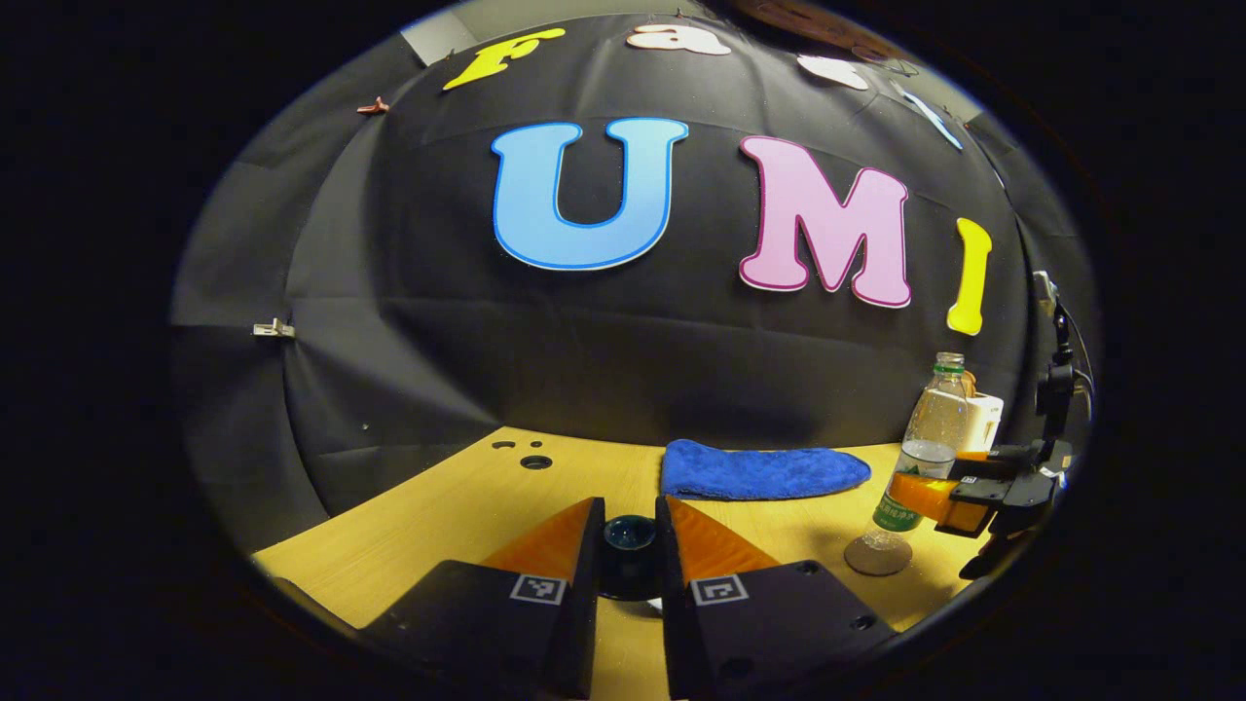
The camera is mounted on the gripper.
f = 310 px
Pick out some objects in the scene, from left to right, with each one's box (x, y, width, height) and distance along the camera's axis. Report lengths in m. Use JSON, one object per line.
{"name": "blue letter U", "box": [492, 118, 197, 152], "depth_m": 0.431}
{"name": "blue cloth", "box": [661, 439, 210, 61], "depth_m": 0.444}
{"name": "pink letter M", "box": [740, 136, 171, 172], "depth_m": 0.377}

